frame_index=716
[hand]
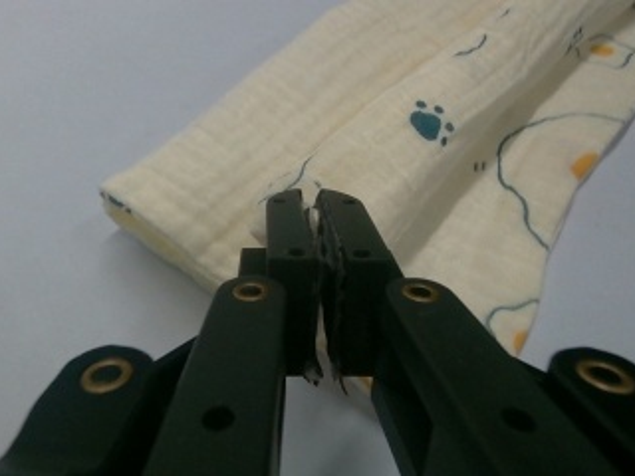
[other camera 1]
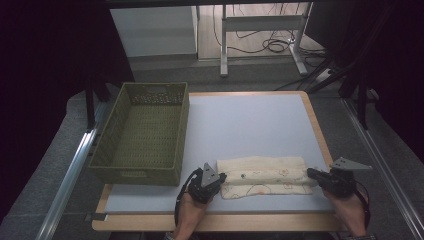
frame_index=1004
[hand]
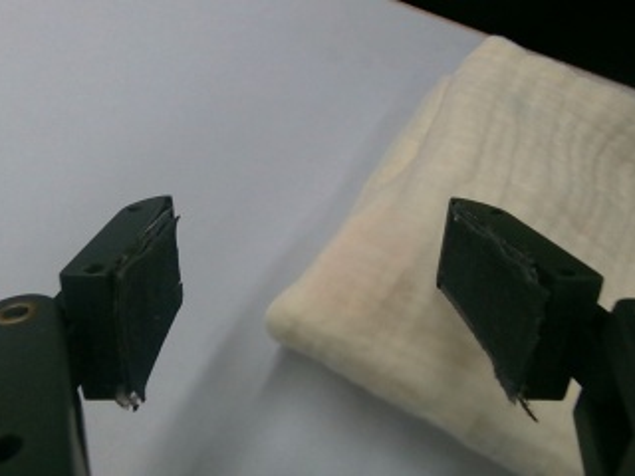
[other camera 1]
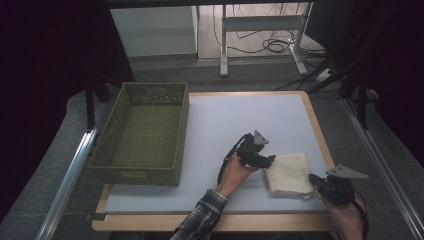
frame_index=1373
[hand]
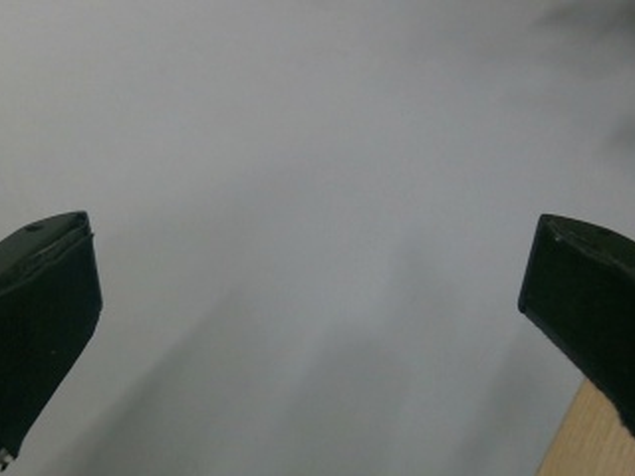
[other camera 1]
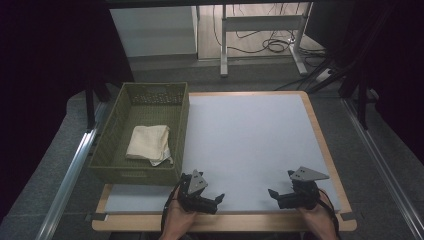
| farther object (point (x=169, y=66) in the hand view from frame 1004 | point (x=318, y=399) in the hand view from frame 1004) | point (x=169, y=66) in the hand view from frame 1004 |
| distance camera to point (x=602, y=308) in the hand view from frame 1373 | 75 millimeters |
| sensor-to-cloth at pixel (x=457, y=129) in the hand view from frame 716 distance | 154 millimeters |
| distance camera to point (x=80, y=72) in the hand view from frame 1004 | 206 millimeters |
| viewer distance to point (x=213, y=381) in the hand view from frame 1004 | 135 millimeters |
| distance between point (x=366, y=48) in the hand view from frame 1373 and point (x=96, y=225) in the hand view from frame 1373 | 151 millimeters |
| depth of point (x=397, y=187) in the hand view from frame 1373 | 161 millimeters |
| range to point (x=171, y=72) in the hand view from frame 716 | 215 millimeters |
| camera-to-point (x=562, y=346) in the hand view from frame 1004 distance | 77 millimeters |
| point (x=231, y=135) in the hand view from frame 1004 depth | 193 millimeters |
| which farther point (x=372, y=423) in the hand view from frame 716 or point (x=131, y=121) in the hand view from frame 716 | point (x=131, y=121) in the hand view from frame 716 |
